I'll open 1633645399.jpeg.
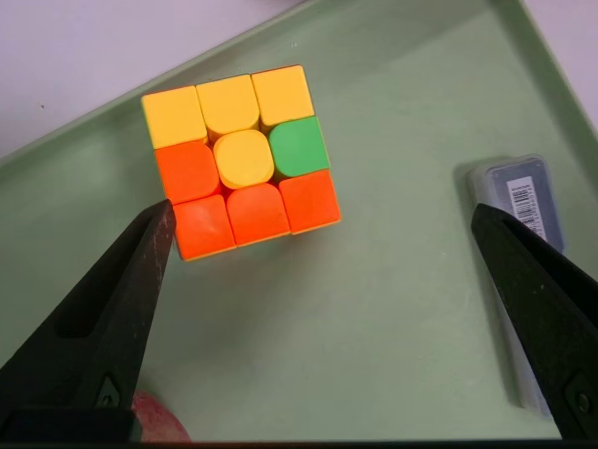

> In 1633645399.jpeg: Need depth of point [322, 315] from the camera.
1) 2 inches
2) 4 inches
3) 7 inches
3
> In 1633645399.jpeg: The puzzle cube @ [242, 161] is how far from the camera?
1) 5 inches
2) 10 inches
1
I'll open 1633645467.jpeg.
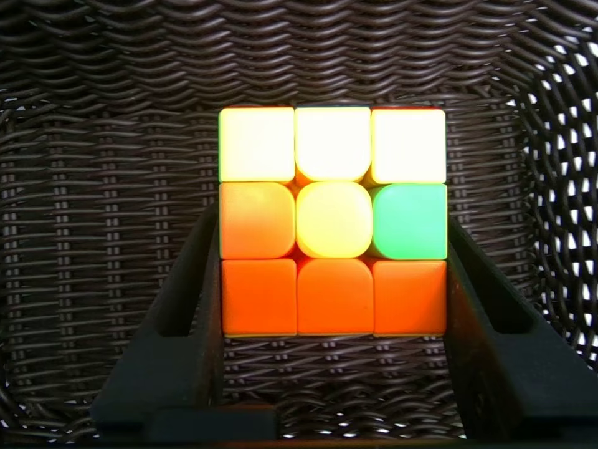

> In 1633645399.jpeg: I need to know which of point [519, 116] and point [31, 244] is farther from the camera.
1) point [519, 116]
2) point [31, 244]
1
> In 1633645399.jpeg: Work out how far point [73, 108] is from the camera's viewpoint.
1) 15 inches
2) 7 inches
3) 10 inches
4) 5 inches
2
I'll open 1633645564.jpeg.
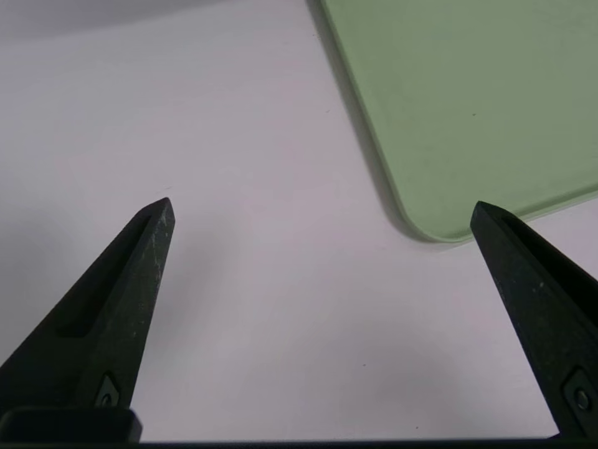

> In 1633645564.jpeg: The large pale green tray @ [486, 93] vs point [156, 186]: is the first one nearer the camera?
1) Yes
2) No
2
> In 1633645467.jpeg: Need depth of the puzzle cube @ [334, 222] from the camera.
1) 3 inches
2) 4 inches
2
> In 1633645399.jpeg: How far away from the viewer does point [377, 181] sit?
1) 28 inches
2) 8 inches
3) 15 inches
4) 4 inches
2
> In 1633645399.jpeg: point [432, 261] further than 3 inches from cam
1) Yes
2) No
1
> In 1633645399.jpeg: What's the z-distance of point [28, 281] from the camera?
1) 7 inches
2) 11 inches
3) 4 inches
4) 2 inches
1
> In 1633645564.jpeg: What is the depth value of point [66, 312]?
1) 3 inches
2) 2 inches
1
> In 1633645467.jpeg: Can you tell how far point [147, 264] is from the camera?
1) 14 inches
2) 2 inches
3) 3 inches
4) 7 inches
4
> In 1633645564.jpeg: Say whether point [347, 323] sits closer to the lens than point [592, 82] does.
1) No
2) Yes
2
